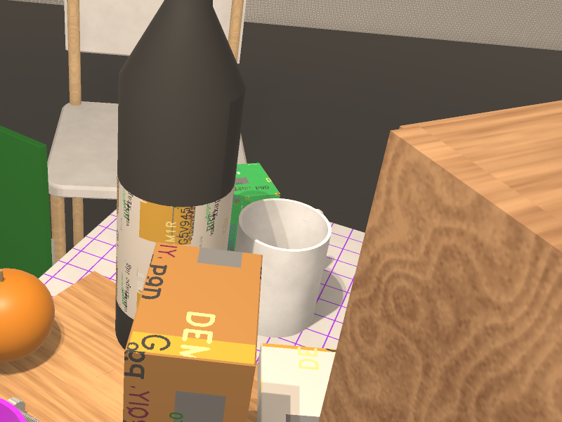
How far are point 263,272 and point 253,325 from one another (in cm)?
21.3

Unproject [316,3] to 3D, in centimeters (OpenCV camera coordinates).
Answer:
(20.1, -117.5, 394.0)

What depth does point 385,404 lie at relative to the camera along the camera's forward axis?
14.46 inches

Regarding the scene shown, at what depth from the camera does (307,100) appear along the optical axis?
3124 millimetres

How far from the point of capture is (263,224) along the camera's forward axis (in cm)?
64.2

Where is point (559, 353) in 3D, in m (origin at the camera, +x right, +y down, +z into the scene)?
(0.106, 0.054, 0.264)

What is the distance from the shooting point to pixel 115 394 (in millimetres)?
538

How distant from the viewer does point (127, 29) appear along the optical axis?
165.8 centimetres

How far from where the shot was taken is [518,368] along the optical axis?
28.3cm

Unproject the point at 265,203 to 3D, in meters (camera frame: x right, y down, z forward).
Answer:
(-0.014, -0.007, 0.629)

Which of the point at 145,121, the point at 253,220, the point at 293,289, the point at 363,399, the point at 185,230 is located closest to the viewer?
the point at 363,399

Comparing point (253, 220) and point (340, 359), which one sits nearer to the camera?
point (340, 359)

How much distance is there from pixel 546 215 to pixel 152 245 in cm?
30.6

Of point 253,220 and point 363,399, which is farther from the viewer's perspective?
point 253,220

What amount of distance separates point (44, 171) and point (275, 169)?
1.379 m

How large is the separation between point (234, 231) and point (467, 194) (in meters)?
0.422

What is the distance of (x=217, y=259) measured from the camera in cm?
41.3

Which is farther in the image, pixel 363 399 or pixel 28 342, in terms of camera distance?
pixel 28 342

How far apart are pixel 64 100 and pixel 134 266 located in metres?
2.433

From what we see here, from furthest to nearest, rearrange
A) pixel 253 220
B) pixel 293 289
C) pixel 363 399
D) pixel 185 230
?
pixel 253 220
pixel 293 289
pixel 185 230
pixel 363 399

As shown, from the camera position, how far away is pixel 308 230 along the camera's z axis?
0.638m

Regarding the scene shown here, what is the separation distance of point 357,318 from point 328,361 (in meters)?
0.199

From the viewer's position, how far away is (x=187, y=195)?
0.485 m
